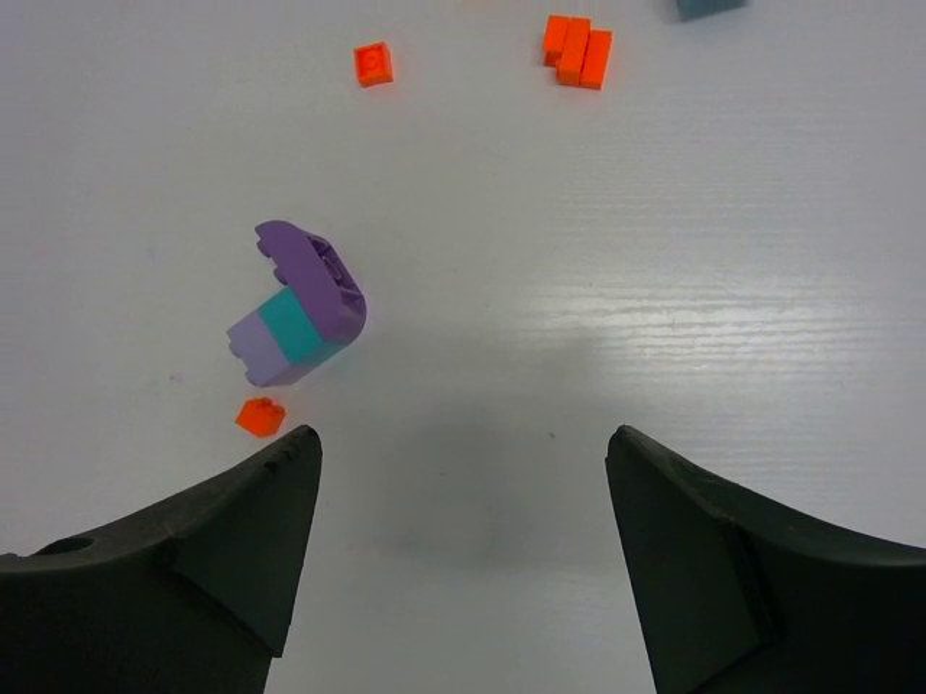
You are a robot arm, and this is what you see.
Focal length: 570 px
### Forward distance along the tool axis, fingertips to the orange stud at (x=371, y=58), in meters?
0.209

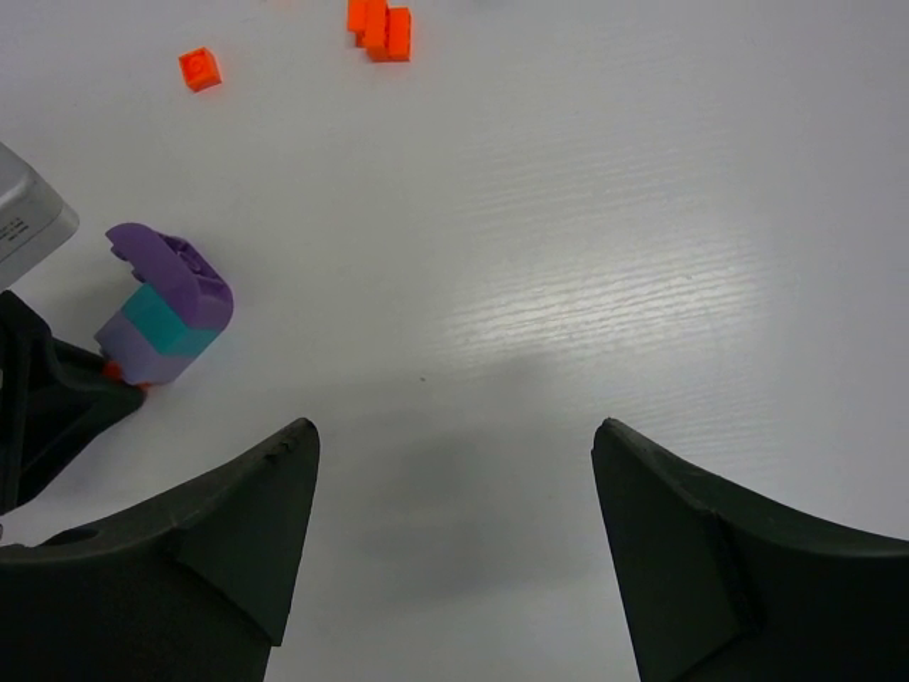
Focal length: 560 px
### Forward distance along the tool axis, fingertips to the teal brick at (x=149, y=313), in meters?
0.106

